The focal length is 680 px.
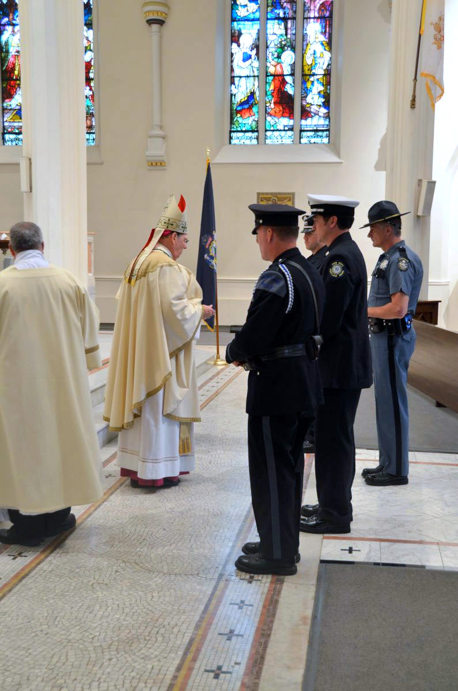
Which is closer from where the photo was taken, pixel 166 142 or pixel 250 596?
pixel 250 596

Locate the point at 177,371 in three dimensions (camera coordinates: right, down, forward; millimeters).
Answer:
(-325, 166, 4309)

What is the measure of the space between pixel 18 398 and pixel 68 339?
0.36 metres

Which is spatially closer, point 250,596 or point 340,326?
point 250,596

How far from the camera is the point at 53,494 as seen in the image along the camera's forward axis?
3254 millimetres

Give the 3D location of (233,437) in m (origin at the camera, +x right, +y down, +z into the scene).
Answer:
(0.03, 0.74, 5.49)

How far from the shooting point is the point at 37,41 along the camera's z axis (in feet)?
20.5

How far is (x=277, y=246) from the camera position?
2938 mm

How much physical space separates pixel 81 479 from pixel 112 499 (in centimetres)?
80

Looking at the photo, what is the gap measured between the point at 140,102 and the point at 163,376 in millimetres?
9252

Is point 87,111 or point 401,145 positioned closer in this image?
point 401,145

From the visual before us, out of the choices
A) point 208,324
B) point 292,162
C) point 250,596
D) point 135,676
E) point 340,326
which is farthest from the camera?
point 292,162

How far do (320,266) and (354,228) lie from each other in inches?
343

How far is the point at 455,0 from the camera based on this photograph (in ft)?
38.2

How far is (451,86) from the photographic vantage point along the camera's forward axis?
11875 millimetres

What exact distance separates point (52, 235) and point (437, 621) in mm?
5119

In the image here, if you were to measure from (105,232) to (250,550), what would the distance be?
33.0 feet

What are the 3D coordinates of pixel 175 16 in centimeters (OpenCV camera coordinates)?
(-93, -577, 1190)

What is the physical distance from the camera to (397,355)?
4289 mm

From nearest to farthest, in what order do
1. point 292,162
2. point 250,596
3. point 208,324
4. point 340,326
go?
point 250,596 → point 340,326 → point 208,324 → point 292,162

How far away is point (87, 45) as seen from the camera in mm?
12469

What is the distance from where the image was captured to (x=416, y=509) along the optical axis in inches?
154

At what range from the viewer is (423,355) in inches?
267
